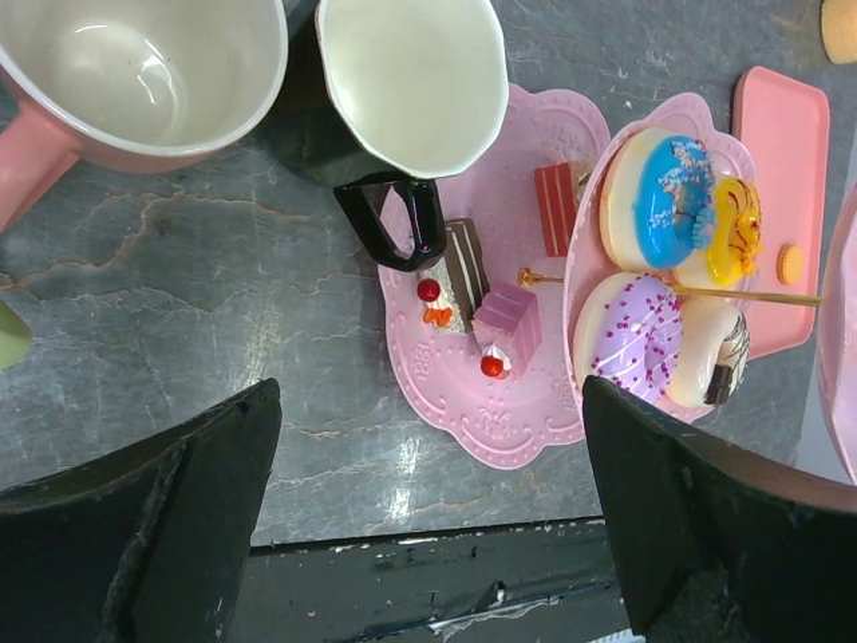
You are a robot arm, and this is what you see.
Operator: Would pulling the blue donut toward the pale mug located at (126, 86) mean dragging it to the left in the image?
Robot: Yes.
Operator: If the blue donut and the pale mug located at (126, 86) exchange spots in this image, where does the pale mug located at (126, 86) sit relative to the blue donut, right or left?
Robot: Right.
